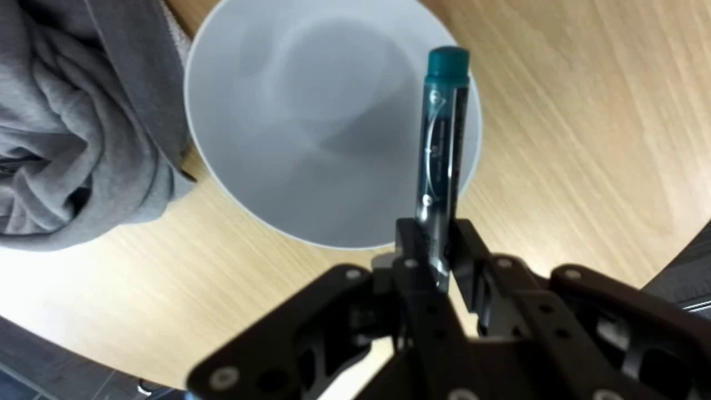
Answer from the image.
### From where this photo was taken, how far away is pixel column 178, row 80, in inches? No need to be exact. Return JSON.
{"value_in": 11}

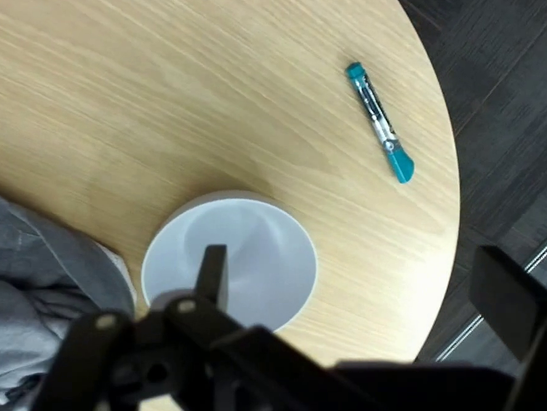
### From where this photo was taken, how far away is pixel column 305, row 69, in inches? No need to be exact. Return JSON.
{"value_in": 17}

